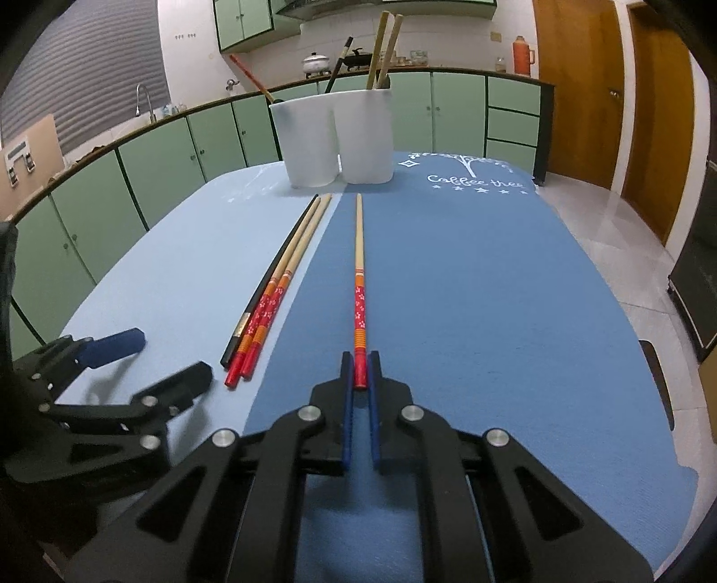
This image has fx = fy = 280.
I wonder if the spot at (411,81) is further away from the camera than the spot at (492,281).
Yes
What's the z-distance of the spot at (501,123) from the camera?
1370 millimetres
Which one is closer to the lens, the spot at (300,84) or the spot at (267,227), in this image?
The spot at (267,227)
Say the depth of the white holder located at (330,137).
299 millimetres
